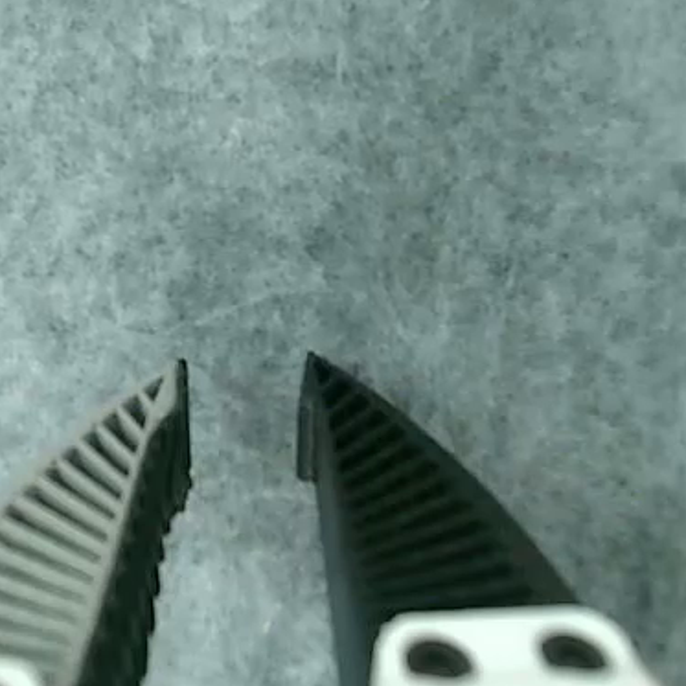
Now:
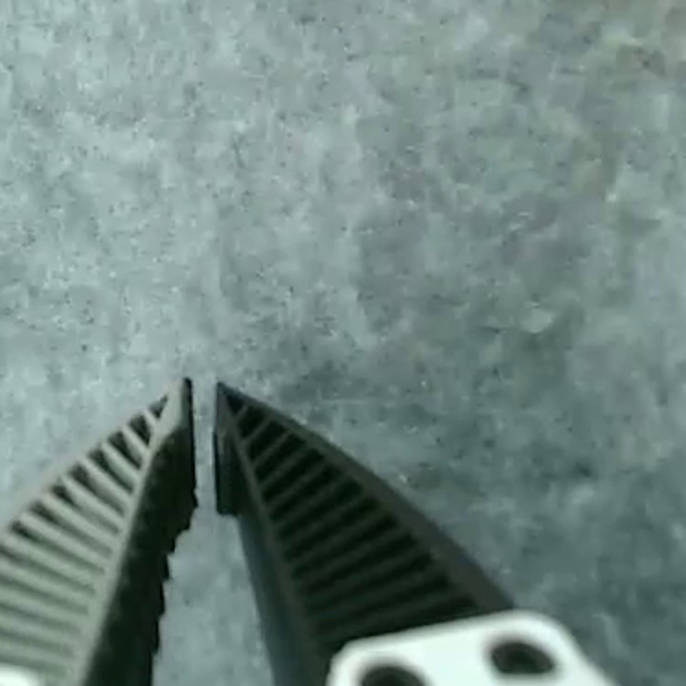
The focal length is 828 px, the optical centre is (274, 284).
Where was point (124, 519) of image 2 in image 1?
on the gripper
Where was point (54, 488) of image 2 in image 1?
on the gripper
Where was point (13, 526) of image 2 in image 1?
on the gripper
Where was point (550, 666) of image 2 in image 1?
on the gripper
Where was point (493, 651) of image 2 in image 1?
on the gripper
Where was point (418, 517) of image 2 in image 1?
on the gripper
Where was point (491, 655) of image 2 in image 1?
on the gripper
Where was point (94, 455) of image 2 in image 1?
on the gripper
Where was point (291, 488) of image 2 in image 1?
on the gripper
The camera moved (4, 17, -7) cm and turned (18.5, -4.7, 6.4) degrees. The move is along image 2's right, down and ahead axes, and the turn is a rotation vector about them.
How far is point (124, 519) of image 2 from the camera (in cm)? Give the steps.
Same point in image 1: it moves with the camera, so can't triangulate
Depth by eye ≈ 9.4 cm
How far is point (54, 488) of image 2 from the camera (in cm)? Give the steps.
Same point in image 1: it moves with the camera, so can't triangulate
Depth by eye ≈ 10.0 cm
